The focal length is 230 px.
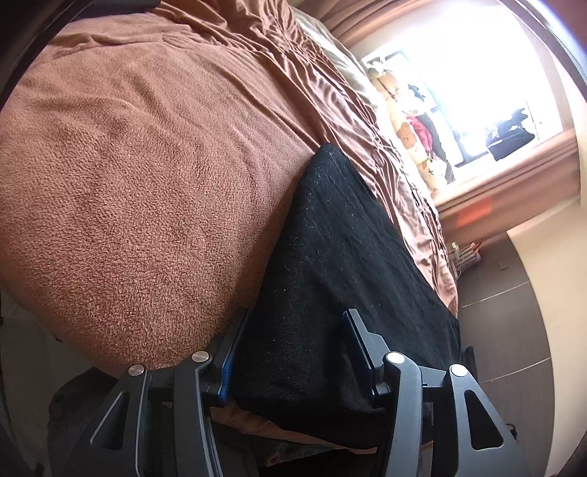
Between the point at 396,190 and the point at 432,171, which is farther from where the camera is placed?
the point at 432,171

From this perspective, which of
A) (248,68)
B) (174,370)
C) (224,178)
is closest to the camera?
(174,370)

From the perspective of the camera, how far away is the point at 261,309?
11.1cm

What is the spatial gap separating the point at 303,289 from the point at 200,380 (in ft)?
0.246

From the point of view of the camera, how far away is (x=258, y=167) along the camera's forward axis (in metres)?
0.176

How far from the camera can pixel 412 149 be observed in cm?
143.2

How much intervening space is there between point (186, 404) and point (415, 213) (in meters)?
0.715

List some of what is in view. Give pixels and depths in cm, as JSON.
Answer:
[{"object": "black pants", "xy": [349, 239], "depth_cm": 19.2}, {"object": "brown blanket", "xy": [146, 165], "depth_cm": 9.8}]

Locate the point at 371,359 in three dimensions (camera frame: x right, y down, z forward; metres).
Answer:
(0.030, 0.042, 0.078)

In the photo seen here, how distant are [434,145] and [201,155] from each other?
6.591 feet

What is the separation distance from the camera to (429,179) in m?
1.527

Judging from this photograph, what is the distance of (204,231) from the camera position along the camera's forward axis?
11.6 centimetres

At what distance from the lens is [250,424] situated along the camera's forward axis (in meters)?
0.092

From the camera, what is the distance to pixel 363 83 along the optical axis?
80.4 cm

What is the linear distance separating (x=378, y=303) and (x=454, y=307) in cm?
77.4

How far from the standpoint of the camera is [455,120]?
159.0 cm

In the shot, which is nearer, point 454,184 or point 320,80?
point 320,80

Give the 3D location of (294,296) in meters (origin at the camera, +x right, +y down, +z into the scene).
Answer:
(0.000, 0.023, 0.118)
